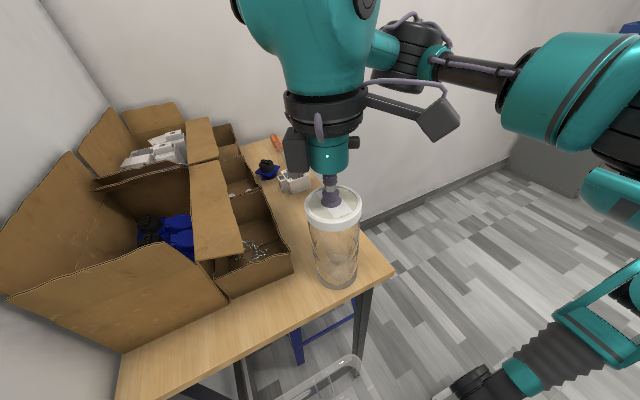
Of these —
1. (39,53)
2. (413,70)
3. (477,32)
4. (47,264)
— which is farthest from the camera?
(477,32)

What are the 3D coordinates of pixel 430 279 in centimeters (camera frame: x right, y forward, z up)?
(55.5, 112.7, -39.9)

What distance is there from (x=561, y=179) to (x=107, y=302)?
2.196m

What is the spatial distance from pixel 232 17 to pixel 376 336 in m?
1.206

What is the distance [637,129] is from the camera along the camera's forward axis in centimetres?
18.1

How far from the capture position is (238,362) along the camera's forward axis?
2.125 feet

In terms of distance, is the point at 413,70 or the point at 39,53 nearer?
the point at 413,70

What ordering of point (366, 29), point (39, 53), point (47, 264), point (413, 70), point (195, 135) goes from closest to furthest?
point (366, 29) → point (47, 264) → point (413, 70) → point (39, 53) → point (195, 135)

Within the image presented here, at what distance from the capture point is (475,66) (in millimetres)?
278

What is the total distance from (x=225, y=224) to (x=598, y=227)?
1.979 metres

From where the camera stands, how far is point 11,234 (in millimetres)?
220

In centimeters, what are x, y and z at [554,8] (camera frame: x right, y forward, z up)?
(108.8, 104.0, 88.8)

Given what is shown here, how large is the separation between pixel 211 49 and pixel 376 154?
2.488ft

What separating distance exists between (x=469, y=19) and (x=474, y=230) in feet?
3.449

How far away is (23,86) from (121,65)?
0.269 meters

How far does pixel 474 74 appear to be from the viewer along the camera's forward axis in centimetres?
28.6

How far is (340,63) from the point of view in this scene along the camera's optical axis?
0.144 metres

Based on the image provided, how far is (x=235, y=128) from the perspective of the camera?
0.723 m

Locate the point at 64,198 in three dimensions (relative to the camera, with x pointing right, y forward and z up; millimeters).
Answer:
(-343, 301, 2)

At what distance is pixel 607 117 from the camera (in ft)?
0.657

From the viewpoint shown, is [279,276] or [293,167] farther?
[279,276]

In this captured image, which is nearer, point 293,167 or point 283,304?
point 293,167

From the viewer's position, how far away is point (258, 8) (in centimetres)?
14.0
